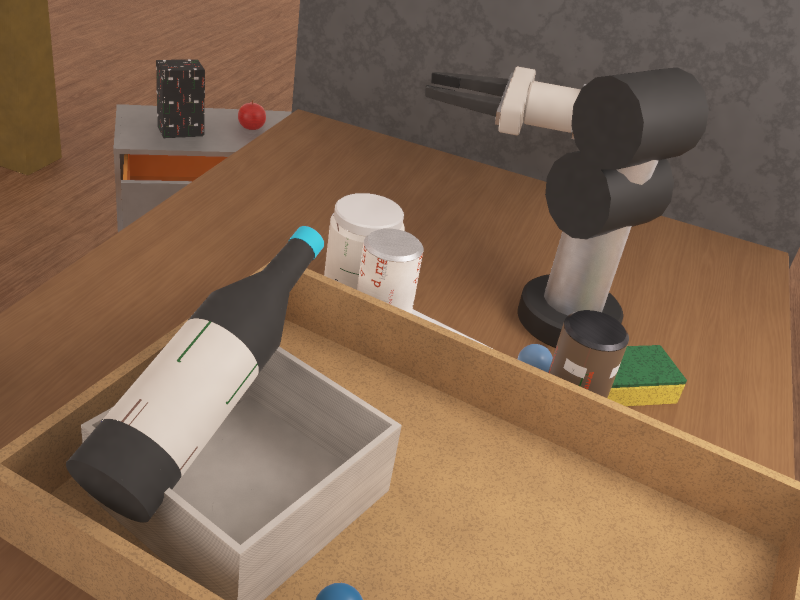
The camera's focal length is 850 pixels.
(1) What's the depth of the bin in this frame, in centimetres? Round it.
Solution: From where the picture was taken, the bin is about 78 cm away.
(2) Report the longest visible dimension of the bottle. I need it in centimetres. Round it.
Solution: Based on the photo, the length of the bottle is estimated at 30 cm.
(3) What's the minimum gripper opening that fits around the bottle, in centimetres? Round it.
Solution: The width of the bottle is 7 cm.
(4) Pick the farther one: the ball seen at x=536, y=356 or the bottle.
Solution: Comparing the bottle and the ball seen at x=536, y=356, the more distant object is the ball.
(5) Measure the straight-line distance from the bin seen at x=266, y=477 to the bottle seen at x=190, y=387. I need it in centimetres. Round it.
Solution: The direct distance between the bin seen at x=266, y=477 and the bottle seen at x=190, y=387 works out to 15 cm.
